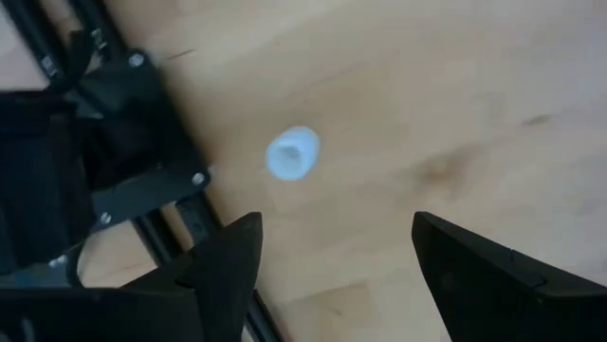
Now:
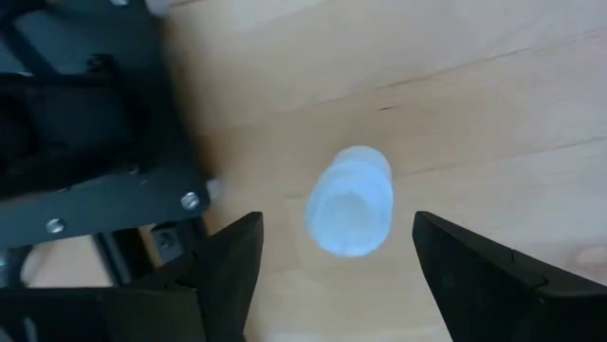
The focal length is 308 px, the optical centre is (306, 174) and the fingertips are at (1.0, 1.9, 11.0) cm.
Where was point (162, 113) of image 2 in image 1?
[172, 127]
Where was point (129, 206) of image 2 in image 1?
[156, 192]
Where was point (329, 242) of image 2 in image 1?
[288, 174]
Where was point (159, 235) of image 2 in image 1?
[181, 206]
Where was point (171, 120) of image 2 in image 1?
[178, 130]
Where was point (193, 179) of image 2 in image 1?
[197, 166]
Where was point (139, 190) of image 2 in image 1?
[163, 178]
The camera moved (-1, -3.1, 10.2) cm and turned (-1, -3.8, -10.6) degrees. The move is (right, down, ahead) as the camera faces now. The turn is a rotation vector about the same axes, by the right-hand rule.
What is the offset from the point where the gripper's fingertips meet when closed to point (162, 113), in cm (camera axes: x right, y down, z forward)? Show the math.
In image 1: (172, 127)
Lens distortion: small
Without the rotation = (172, 127) rotated by (1, 3.8, 10.6) degrees = (206, 101)
Parallax in x = 206 − 162 = 44 px
Pixels from centre = 206 − 306 = -100 px
Depth = (focal length × move right − pixels from centre × move ahead) ÷ parallax = (308 × (-1) − (-100) × 10.2) ÷ 44 = (-308 − (-1020)) ÷ 44 = 712 ÷ 44 = 16.2 cm
Right of the camera = (x − centre x) × depth ÷ focal length = (162 − 306) × 16.2 ÷ 308 = -7.6 cm
Down from the camera = (y − centre y) × depth ÷ focal length = (113 − 174) × 16.2 ÷ 308 = -3.2 cm
From the fingertips = (right, down, depth) − fingertips = (-7.6, -3.2, 16.2) − (1.0, 1.9, 11.0) = (-8.6, -5.1, 5.2) cm
Is that point where the fingertips would close? no
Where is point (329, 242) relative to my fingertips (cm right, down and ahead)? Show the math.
In image 1: (288, 174)
Lens distortion: small
Without the rotation = (288, 174) rotated by (1, 3.8, 10.6) degrees = (309, 167)
Parallax in y = 167 − 242 = -75 px
Pixels from centre = 167 − 174 = -7 px
Depth = (focal length × move down − pixels from centre × move ahead) ÷ parallax = (308 × (-3.1) − (-7) × 10.2) ÷ (-75) = (-954.8 − (-71.4)) ÷ (-75) = -883.4 ÷ (-75) = 11.8 cm
Right of the camera = (x − centre x) × depth ÷ focal length = (329 − 306) × 11.8 ÷ 308 = 0.9 cm
Down from the camera = (y − centre y) × depth ÷ focal length = (242 − 174) × 11.8 ÷ 308 = 2.6 cm
From the fingertips = (right, down, depth) − fingertips = (0.9, 2.6, 11.8) − (1.0, 1.9, 11.0) = (-0.1, 0.7, 0.8) cm
Is that point where the fingertips would close? maybe
